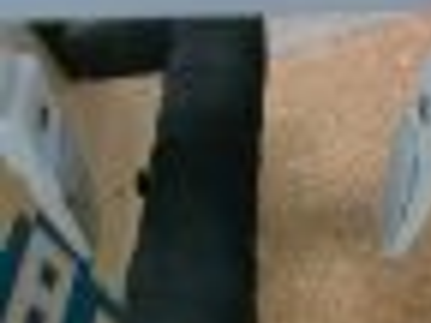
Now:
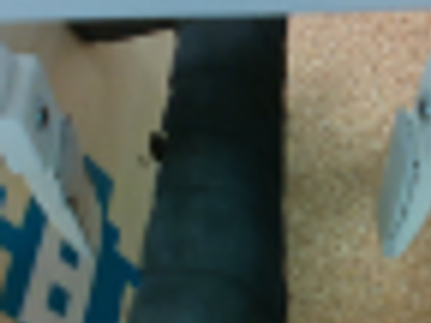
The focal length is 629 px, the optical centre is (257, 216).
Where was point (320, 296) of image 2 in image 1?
out of view
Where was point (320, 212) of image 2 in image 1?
[283, 250]
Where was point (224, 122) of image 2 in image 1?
[207, 164]
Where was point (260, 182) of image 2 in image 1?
[237, 220]
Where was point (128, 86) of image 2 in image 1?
[111, 123]
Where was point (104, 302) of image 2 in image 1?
out of view
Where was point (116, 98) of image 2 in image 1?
[99, 133]
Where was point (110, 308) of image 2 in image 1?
out of view
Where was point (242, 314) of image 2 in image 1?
out of view
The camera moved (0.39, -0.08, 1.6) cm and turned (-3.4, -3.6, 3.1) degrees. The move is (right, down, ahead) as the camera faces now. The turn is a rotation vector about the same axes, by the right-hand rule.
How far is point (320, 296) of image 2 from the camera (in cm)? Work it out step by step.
Same point in image 1: out of view, so can't triangulate
Depth by eye ≈ 29.2 cm
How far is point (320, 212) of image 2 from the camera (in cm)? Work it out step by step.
Same point in image 1: (283, 250)
Lens distortion: small
Corrected for the turn = (283, 250) rotated by (3.4, 3.6, -3.1) degrees = (323, 210)
Shift in x = 323 - 320 = 3 px, too small to triangulate
Depth by eye ≈ 31.7 cm
